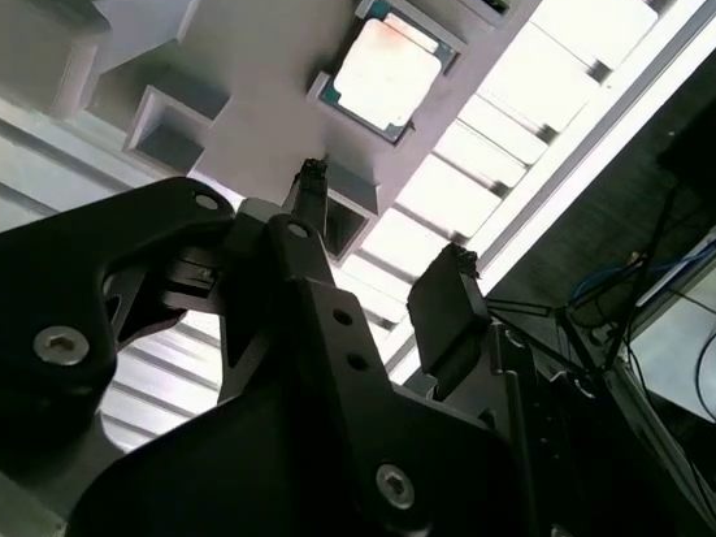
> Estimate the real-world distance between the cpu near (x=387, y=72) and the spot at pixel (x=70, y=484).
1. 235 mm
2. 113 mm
1
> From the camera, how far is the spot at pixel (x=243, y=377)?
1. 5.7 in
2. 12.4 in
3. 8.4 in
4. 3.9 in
4
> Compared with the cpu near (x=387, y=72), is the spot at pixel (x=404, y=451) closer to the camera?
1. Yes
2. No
1
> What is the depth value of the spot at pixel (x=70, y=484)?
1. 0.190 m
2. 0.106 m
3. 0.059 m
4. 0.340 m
3
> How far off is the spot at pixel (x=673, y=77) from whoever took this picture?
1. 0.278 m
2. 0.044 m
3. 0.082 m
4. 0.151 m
1
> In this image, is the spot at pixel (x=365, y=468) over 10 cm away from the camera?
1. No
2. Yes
1
